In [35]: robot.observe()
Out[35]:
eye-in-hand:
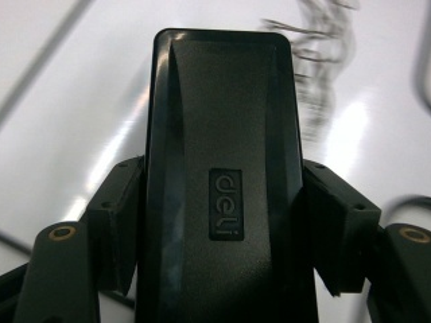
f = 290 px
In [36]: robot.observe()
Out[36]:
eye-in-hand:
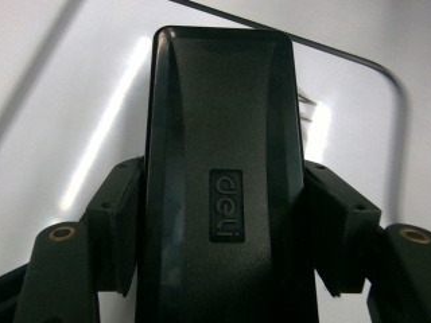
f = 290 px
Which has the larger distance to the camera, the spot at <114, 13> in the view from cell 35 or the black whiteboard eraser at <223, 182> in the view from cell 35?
Looks like the spot at <114, 13> in the view from cell 35.
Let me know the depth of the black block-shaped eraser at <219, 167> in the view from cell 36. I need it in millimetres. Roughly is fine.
Its depth is about 81 mm.
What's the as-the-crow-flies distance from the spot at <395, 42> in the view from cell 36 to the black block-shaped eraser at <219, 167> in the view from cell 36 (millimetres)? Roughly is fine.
It comes to 134 mm.
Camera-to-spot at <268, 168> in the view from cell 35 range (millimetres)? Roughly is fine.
It's 83 mm away.
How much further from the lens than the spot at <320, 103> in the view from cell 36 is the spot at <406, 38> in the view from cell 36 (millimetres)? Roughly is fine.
By about 22 mm.
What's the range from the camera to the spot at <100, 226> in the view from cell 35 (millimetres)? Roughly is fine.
Roughly 63 mm from the viewpoint.
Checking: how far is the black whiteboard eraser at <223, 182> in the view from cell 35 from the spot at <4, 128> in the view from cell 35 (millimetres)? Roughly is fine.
101 mm or so.
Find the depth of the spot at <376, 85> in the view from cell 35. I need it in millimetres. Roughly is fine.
Estimated at 141 mm.
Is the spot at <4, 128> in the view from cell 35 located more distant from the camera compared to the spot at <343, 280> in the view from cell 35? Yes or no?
yes
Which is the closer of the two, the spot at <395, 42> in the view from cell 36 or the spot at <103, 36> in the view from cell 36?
The spot at <103, 36> in the view from cell 36 is the nearer one.
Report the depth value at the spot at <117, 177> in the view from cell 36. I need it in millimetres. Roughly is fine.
Depth: 80 mm.
